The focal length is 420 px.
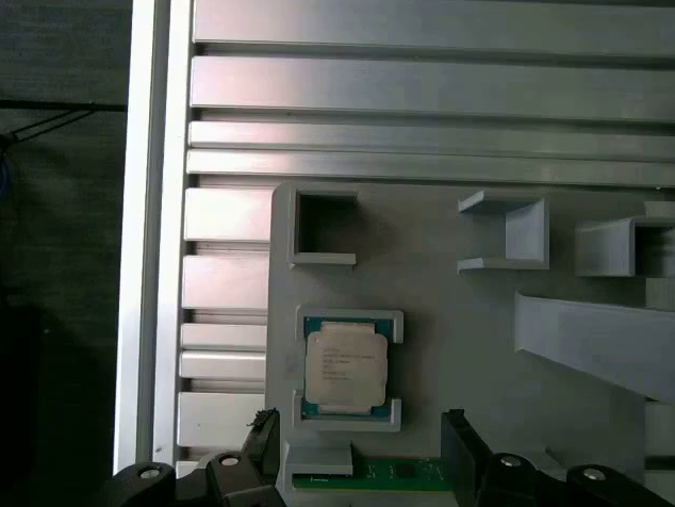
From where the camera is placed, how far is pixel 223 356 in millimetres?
271

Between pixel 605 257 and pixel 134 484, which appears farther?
pixel 605 257

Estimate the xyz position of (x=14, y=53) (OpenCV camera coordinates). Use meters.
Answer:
(-0.890, -0.550, 1.150)

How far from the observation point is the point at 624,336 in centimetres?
16.6

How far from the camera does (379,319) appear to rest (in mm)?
256

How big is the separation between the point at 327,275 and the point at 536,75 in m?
0.19

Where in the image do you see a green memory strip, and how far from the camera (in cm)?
(392,472), 24.7 cm

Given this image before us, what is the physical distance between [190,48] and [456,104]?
0.18m

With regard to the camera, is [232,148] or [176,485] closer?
[176,485]

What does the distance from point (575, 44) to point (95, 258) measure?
117.0 centimetres

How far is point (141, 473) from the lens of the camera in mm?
100

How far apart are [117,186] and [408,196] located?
1.08 meters

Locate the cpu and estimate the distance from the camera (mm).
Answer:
(346, 365), 250 mm

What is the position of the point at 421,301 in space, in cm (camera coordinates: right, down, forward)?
(5.3, 3.1, 26.8)

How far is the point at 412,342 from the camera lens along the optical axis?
26.6 centimetres

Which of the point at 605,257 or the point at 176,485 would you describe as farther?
the point at 605,257

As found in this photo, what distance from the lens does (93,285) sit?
1.11 m

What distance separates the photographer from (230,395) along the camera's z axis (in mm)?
269

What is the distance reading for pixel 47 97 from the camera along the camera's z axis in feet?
3.76
